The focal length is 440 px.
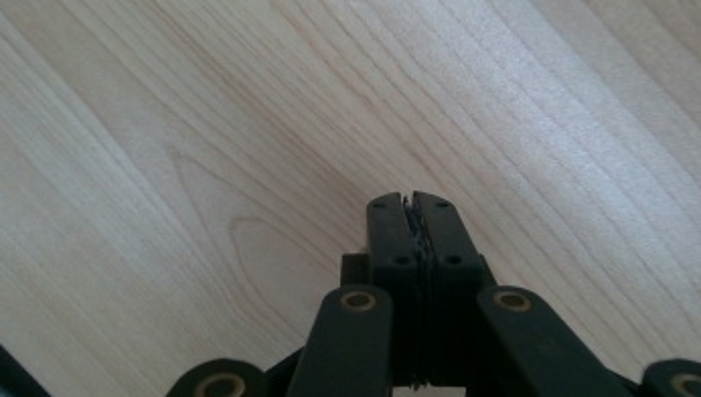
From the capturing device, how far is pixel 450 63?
129 mm

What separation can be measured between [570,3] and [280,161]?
9.7 centimetres

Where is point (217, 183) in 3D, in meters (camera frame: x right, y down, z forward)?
(-0.043, -0.005, 0.145)

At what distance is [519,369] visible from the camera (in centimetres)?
5.5

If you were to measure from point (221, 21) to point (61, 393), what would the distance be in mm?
144

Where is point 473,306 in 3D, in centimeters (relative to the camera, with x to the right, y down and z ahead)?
(2.1, 1.8, 7.3)

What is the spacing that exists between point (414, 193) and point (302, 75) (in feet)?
0.16

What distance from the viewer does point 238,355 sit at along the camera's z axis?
15.1 cm

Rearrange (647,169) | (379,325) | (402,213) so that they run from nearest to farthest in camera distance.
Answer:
(379,325), (402,213), (647,169)

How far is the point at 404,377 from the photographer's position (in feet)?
0.27

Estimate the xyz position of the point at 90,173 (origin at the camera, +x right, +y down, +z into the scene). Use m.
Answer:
(-0.087, -0.008, 0.151)

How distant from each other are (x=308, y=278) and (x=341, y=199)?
0.03 meters

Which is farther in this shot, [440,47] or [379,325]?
[440,47]

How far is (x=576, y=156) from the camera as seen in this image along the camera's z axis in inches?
5.01

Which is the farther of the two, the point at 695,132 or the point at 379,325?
the point at 695,132

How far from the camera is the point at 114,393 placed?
16.0cm

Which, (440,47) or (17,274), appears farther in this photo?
(17,274)

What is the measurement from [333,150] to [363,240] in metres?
0.03

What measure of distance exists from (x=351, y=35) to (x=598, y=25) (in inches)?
2.79

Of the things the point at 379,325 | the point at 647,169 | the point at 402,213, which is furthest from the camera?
the point at 647,169

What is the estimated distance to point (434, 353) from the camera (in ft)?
0.27

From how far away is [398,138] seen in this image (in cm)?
13.4

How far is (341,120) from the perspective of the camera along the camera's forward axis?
13.6 cm
